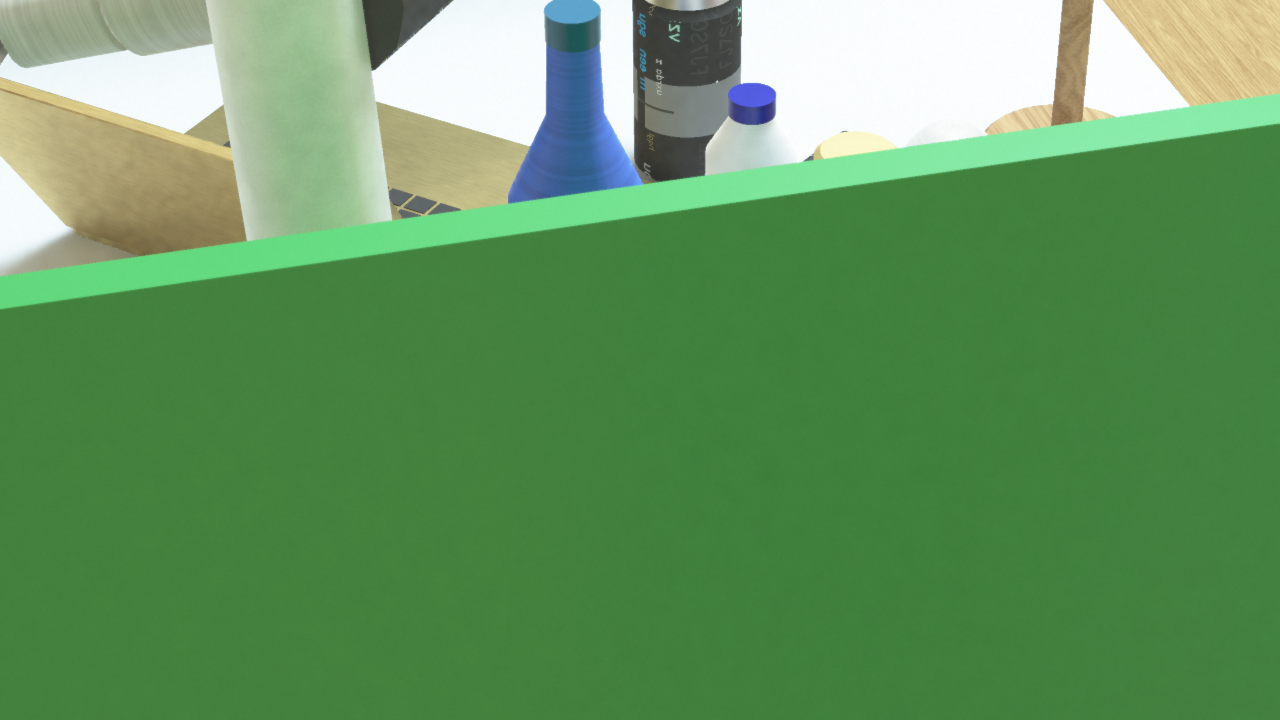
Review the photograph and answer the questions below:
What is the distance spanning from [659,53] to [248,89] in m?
0.57

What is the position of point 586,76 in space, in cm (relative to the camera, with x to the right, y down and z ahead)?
(-2.8, -14.9, 146.4)

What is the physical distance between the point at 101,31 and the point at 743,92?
1.576 ft

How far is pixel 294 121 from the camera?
128.5 centimetres

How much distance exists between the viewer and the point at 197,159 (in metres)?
1.58

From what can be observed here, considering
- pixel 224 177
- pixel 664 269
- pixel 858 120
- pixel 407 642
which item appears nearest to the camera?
pixel 664 269

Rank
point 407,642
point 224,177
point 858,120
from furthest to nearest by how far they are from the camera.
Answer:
point 858,120 > point 224,177 > point 407,642

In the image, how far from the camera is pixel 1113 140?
101.1 cm

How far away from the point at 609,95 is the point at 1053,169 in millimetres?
995

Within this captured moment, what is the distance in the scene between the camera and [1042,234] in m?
1.02

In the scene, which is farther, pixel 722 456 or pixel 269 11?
pixel 269 11

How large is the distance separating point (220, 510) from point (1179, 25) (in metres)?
3.11

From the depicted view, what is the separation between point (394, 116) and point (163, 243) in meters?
0.23

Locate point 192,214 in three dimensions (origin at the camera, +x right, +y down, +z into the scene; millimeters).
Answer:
(-271, -88, 1684)

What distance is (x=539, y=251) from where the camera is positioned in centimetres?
97.1

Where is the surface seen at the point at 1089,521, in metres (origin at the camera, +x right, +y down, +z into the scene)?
(0.180, 0.065, 1.111)

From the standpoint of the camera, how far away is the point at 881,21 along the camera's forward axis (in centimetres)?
206.4

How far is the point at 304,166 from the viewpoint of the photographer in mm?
1299

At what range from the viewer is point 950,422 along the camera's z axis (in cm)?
106.3

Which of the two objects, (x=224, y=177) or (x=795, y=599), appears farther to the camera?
(x=224, y=177)

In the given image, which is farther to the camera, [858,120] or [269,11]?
[858,120]

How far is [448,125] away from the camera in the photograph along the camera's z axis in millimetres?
1924

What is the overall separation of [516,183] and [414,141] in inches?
16.06
